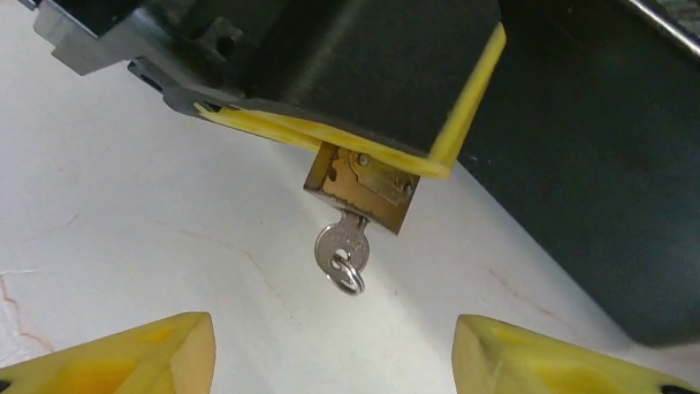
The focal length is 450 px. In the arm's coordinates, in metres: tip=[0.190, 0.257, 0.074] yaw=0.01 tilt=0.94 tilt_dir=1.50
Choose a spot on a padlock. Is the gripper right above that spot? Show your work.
Padlock: pixel (362, 186)
Going straight down, the gripper lands at: (313, 361)
Offset right in the image: about 0.005 m
Offset up in the image: about 0.034 m
Image right, in the arm's axes = (cos(yaw), sin(yaw)) = (cos(0.01), sin(0.01)) = (1.000, 0.010)
Image up, in the arm's axes = (-sin(yaw), cos(yaw)) = (-0.010, 1.000)
Move = offset right * image right + offset up * image up = 0.005 * (1.000, 0.010) + 0.034 * (-0.010, 1.000) = (0.005, 0.034) m
New position = tip + move = (0.190, 0.257) + (0.005, 0.034) = (0.195, 0.291) m
Length of the move = sqrt(0.005^2 + 0.034^2) = 0.034 m
Lined up (within 0.02 m)? 0.034 >= 0.02, so no
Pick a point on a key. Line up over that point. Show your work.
Key: pixel (342, 247)
Going straight down, the gripper lands at: (313, 361)
Offset right in the image: about 0.003 m
Offset up in the image: about 0.024 m
Image right, in the arm's axes = (cos(yaw), sin(yaw)) = (cos(0.01), sin(0.01)) = (1.000, 0.010)
Image up, in the arm's axes = (-sin(yaw), cos(yaw)) = (-0.010, 1.000)
Move = offset right * image right + offset up * image up = 0.003 * (1.000, 0.010) + 0.024 * (-0.010, 1.000) = (0.003, 0.024) m
New position = tip + move = (0.190, 0.257) + (0.003, 0.024) = (0.193, 0.281) m
Length of the move = sqrt(0.003^2 + 0.024^2) = 0.024 m
Already lined up (within 0.02 m)? 0.024 >= 0.02, so no
